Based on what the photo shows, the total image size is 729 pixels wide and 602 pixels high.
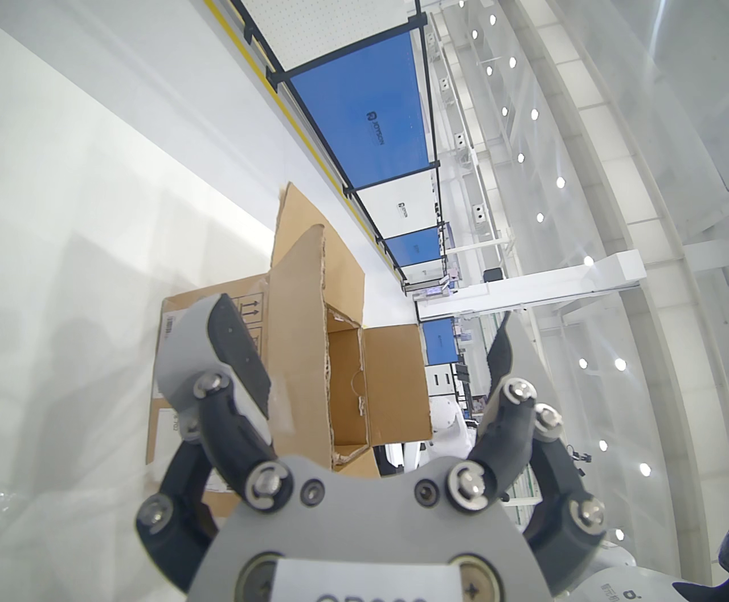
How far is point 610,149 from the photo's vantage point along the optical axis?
5493 mm

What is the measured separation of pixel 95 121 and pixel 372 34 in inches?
85.34

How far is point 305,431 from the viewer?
0.197 m

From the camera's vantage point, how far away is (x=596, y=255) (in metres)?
6.065

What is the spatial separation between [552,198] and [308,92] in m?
6.850

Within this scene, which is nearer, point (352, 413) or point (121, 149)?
point (121, 149)

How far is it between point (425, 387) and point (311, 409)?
0.370 meters

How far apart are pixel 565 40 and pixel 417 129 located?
23.587 ft

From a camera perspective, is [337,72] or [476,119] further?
[476,119]

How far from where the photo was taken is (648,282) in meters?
5.053

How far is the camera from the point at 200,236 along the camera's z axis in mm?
412

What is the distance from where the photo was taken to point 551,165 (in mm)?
6702

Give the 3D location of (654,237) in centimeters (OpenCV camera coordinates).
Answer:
(567.1, -127.6, 509.0)

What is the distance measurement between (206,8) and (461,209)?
6.661m

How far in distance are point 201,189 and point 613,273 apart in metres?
7.481

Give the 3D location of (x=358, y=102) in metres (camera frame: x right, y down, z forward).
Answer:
(-0.117, -1.651, 2.219)

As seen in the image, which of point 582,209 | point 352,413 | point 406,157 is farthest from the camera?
point 582,209

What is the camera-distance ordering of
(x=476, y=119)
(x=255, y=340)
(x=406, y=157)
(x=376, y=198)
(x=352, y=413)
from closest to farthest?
(x=255, y=340), (x=352, y=413), (x=406, y=157), (x=376, y=198), (x=476, y=119)

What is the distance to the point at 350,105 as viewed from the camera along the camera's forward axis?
223.3cm

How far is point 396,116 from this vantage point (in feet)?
7.740

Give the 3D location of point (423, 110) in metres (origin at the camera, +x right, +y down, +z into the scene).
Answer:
(0.444, -1.664, 2.327)

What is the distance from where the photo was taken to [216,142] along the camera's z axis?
137.8cm

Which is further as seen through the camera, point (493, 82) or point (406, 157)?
point (493, 82)
